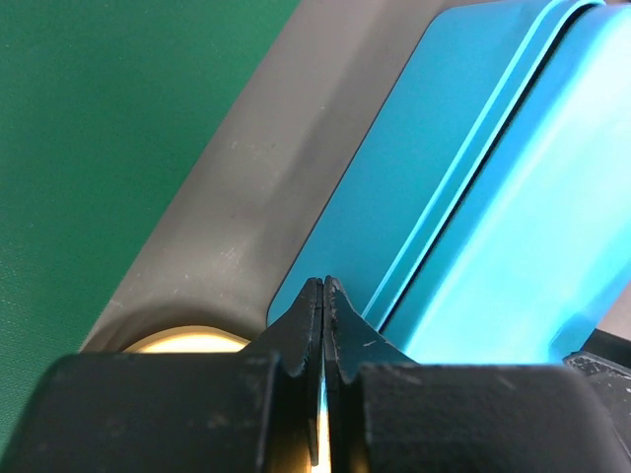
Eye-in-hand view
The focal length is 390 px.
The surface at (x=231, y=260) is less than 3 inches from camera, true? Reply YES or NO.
NO

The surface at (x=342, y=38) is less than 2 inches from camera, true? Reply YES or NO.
NO

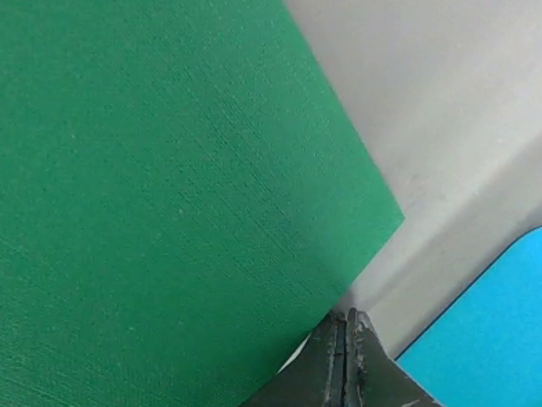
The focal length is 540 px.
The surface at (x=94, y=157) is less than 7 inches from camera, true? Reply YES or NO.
YES

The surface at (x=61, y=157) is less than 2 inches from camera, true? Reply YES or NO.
NO

